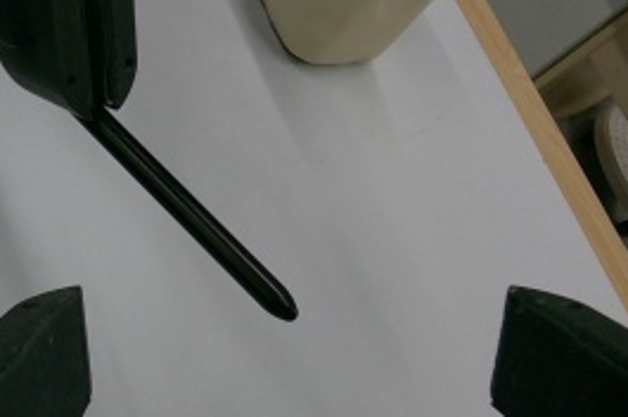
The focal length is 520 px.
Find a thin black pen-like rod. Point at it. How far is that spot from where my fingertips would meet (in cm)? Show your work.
Where the fingertips would meet: at (286, 311), depth ≈ 11.2 cm
Thin black pen-like rod: at (148, 169), depth ≈ 12.7 cm
Forward = object depth - fingertip depth = 12.7 - 11.2 = 1.5 cm
Right of the fingertips ≈ -3.3 cm
Down from the fingertips ≈ -3.4 cm
Straight-line distance = √(forward² + right² + down²) = √(1.5² + (-3.3)² + (-3.4)²) = 5.0 cm
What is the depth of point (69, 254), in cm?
20.9
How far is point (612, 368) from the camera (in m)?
0.072
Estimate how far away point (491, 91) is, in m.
0.401
